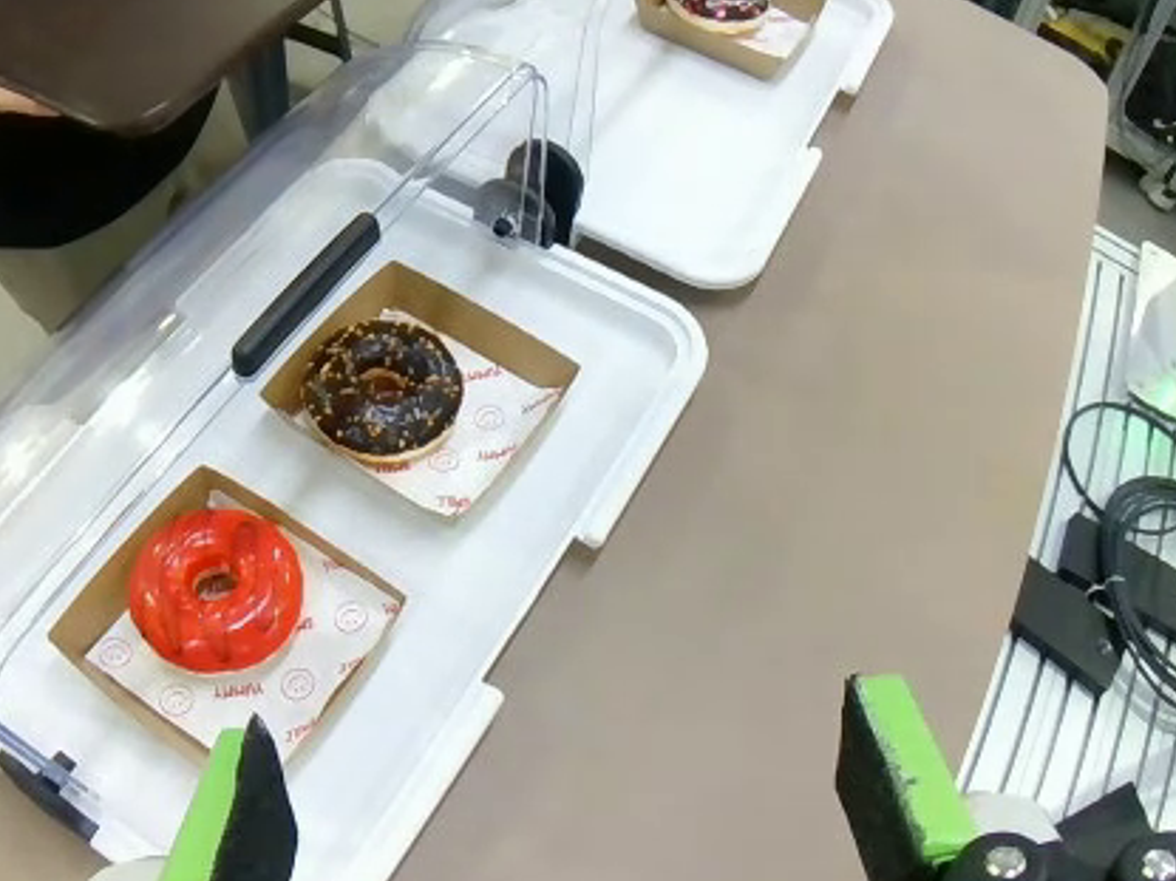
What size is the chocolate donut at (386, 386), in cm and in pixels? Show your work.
Actual size ~ 9.0 cm
Edge pixels: (332, 442), (436, 338)
Size in pixels = sqrt((436 - 332)**2 + (442 - 338)**2) = 147 px
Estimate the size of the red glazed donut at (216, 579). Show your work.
Actual size ~ 8.9 cm
Edge pixels: (131, 592), (301, 592)
Size in pixels = 301 - 131 = 170 px
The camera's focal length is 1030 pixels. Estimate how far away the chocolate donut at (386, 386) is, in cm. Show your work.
Depth = focal length * actual size / size in pixels = 1030 * 9.0 / 147 = 63.1 cm
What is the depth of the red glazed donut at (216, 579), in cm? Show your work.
Depth = focal length * actual size / size in pixels = 1030 * 8.9 / 170 = 53.9 cm
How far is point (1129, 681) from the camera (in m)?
0.691
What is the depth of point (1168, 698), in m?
0.664
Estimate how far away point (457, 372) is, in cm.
60.7
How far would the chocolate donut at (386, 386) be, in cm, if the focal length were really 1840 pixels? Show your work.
Depth = focal length * actual size / size in pixels = 1840 * 9.0 / 147 = 112.7 cm
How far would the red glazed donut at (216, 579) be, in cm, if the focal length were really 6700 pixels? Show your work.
Depth = focal length * actual size / size in pixels = 6700 * 8.9 / 170 = 350.8 cm
